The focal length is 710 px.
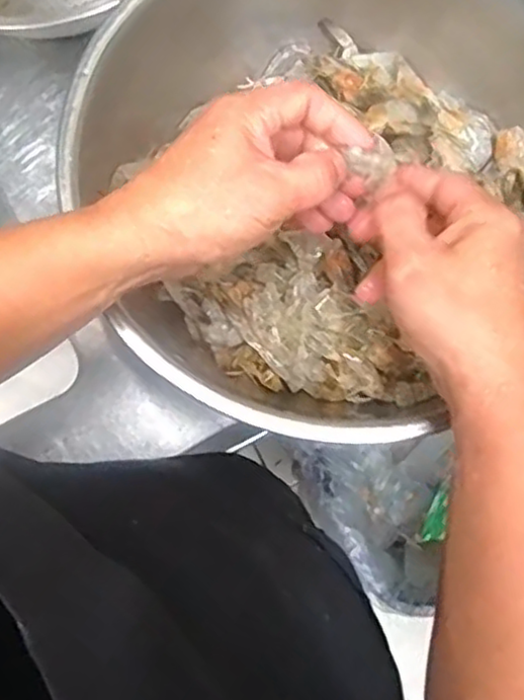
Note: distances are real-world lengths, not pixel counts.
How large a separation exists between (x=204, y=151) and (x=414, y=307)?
0.122 m

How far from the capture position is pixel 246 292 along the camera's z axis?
449mm

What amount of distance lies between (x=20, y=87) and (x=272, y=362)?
296mm

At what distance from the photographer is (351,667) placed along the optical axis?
0.305 m

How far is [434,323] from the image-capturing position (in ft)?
1.040

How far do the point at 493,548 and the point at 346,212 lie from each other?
0.184 m

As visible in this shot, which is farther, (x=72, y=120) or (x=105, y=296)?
(x=72, y=120)

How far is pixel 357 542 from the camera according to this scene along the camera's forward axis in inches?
30.70

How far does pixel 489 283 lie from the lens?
31.3cm

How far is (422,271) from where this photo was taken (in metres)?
0.319

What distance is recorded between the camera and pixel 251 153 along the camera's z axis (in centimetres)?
32.8

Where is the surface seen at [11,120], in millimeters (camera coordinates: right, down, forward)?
(-190, -174, 530)

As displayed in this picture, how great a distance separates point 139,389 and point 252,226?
20.2 cm

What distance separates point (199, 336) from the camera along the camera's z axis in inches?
17.99

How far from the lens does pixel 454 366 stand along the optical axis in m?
0.314

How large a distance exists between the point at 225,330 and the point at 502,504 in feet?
0.705

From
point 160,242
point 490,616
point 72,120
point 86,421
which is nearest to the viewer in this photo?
point 490,616

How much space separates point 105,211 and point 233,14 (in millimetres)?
222

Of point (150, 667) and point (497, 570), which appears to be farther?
point (497, 570)

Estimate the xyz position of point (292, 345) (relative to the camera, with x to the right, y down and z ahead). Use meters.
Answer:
(0.019, -0.003, 0.432)

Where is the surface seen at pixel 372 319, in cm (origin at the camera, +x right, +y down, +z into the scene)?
(6.7, -1.9, 42.5)

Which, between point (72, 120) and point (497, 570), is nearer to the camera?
point (497, 570)

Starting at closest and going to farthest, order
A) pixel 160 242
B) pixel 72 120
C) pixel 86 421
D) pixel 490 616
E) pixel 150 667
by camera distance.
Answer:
1. pixel 150 667
2. pixel 490 616
3. pixel 160 242
4. pixel 72 120
5. pixel 86 421
